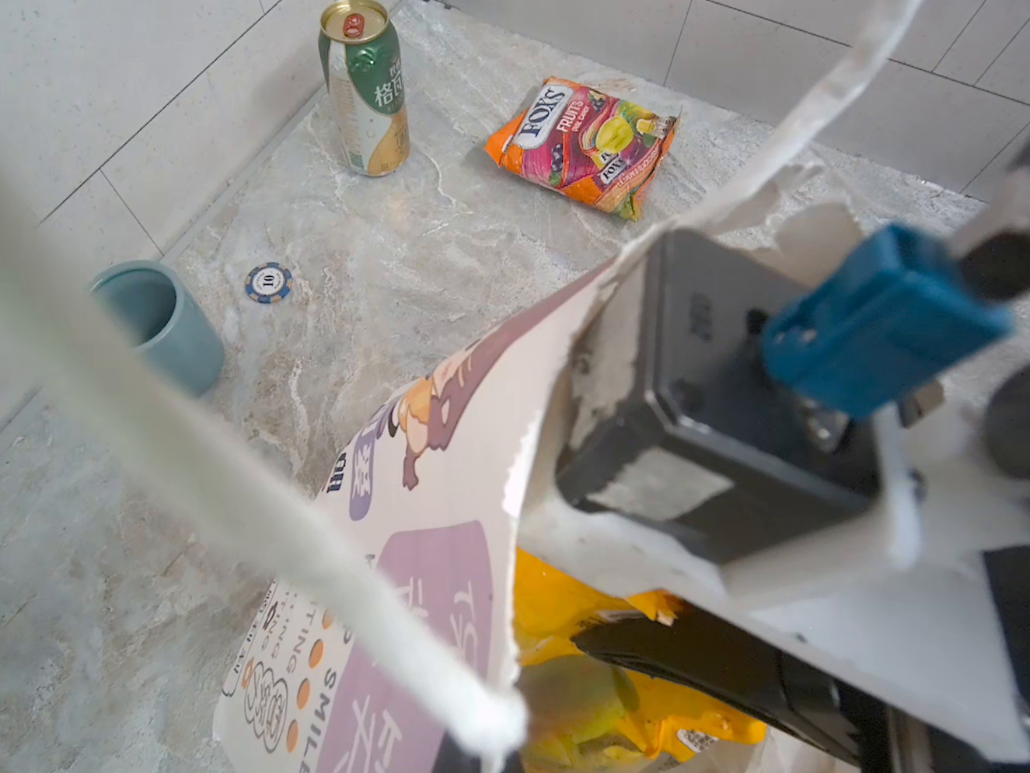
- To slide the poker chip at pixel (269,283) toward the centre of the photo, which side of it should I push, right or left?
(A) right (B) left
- (B)
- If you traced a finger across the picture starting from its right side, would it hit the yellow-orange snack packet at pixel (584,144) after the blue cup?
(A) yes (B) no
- (B)
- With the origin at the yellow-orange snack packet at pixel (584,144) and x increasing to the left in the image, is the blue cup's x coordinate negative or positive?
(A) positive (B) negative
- (A)
